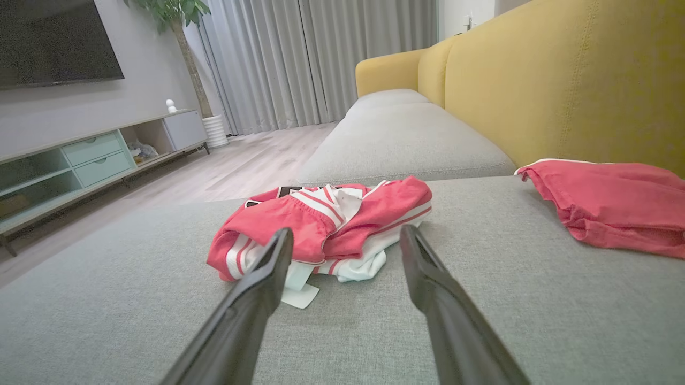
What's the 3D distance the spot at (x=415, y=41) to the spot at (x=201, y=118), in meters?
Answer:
2.635 meters.
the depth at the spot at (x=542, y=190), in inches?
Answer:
11.5 inches.
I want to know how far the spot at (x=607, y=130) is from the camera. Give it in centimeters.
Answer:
45.3 centimeters.
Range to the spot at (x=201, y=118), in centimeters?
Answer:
288.0 centimeters.
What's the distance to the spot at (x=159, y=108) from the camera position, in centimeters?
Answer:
266.1 centimeters.
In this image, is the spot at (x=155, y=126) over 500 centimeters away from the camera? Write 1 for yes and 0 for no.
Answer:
0
